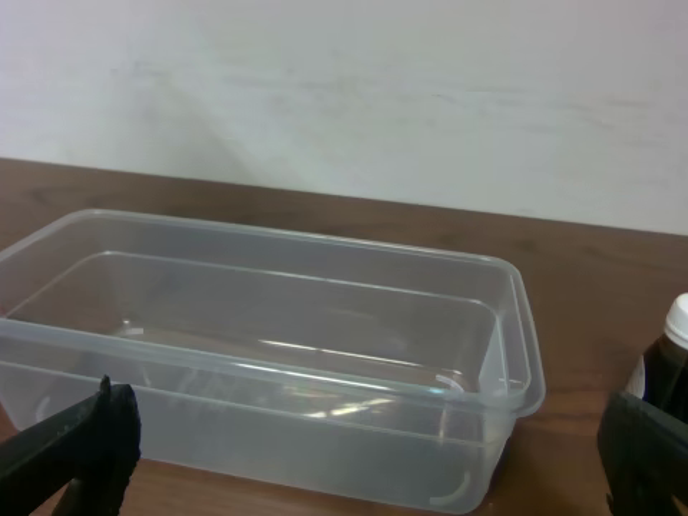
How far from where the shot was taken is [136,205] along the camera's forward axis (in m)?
0.590

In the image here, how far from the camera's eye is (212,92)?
23.69 inches

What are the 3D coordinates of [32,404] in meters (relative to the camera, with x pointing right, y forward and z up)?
(-0.173, 0.267, -0.082)

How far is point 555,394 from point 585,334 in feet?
0.284

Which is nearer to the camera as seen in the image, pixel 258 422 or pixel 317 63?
pixel 258 422

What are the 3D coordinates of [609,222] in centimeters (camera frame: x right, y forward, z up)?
(34.1, 57.5, 4.5)

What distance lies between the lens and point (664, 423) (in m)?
0.075

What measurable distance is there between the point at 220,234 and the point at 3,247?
1.031 ft

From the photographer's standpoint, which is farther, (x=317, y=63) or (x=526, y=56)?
(x=317, y=63)

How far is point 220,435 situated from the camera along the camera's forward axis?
9.70 inches

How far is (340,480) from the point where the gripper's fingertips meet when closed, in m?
0.173

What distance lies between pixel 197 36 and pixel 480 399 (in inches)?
21.84

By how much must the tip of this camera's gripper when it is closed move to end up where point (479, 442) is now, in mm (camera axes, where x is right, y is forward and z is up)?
(57, 112, -49)

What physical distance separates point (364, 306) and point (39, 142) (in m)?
0.627

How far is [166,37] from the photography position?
58.1 cm

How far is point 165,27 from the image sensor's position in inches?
22.65

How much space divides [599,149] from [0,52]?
78.7cm

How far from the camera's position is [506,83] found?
0.523 m

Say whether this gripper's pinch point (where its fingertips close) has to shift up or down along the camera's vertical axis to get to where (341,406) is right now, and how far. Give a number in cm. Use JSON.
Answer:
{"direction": "down", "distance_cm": 3.3}

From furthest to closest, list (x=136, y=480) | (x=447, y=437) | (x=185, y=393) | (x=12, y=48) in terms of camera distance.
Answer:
(x=12, y=48) → (x=136, y=480) → (x=185, y=393) → (x=447, y=437)

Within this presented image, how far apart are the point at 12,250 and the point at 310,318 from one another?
0.625 feet

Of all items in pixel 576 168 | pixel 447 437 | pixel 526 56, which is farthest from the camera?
pixel 576 168

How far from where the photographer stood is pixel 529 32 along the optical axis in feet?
1.622

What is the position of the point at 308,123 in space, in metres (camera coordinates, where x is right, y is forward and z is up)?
(-0.044, 0.593, 0.170)

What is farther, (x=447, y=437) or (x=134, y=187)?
(x=134, y=187)

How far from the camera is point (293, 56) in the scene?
55.7cm

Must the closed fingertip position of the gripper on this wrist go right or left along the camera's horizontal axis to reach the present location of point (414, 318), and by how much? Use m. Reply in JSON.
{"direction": "right", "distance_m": 0.045}
